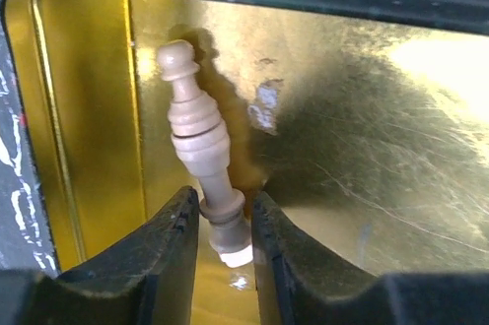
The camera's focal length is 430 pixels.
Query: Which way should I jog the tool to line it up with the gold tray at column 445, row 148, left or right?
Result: It's right for the gold tray at column 445, row 148.
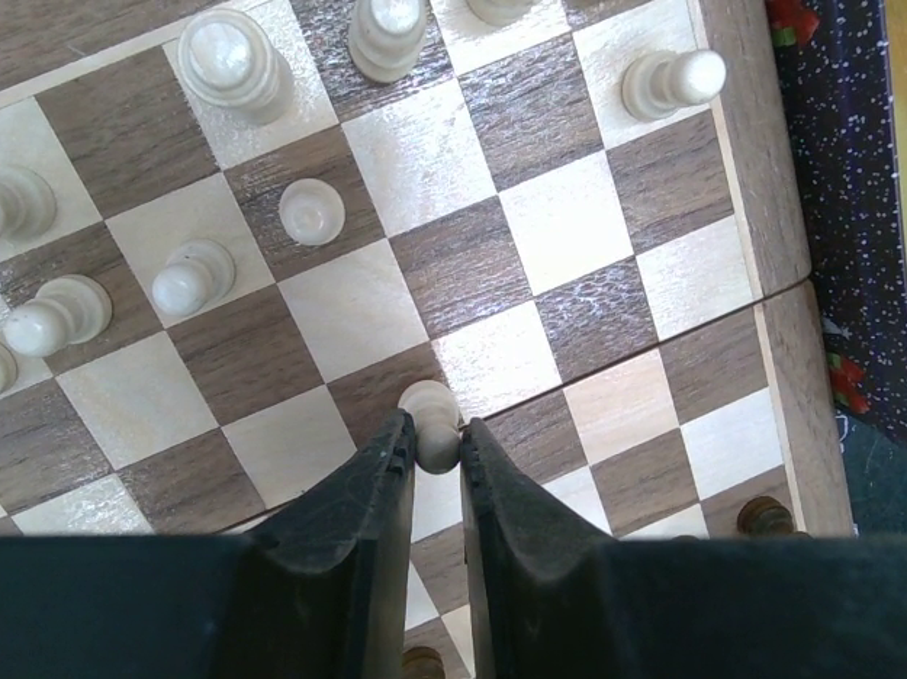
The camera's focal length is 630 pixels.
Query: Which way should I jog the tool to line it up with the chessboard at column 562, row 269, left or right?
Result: It's right for the chessboard at column 562, row 269.
